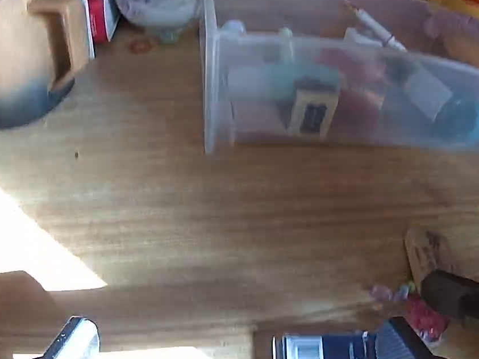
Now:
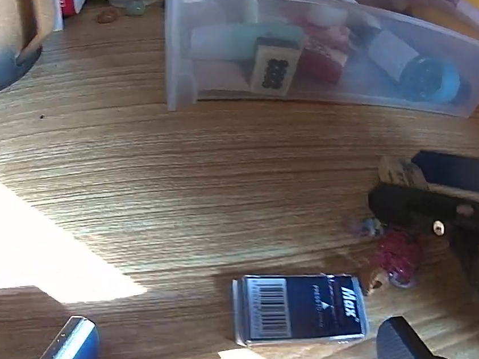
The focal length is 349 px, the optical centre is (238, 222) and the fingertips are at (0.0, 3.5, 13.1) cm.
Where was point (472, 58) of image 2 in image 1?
out of view
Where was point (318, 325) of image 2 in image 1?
out of view
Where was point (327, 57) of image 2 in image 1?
[364, 97]
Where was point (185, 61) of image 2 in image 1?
[223, 104]
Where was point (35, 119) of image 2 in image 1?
[69, 157]
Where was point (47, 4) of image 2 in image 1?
[79, 37]
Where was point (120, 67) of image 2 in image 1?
[154, 102]
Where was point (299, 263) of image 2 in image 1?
[335, 319]
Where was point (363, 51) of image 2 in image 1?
[400, 89]
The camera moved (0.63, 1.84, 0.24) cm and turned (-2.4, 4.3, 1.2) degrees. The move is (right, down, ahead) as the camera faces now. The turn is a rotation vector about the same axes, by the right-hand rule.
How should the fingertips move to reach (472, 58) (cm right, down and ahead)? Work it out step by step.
In image 1: out of view, so can't triangulate
Depth by eye ~ 19.0 cm
Right of the camera ~ 17.0 cm
Down from the camera ~ -11.9 cm
Offset = (right, down, depth) - fingertips = (17.0, -11.9, 19.0) - (0.0, 3.5, 13.1) = (17.0, -15.4, 5.9) cm
Between the fingers? no
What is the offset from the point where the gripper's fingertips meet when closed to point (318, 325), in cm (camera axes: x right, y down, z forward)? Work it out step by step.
In image 1: out of view, so can't triangulate
Depth by eye ~ 12.7 cm
Right of the camera ~ 3.1 cm
Down from the camera ~ 3.9 cm
Offset = (right, down, depth) - fingertips = (3.1, 3.9, 12.7) - (0.0, 3.5, 13.1) = (3.1, 0.4, -0.4) cm
Between the fingers? maybe
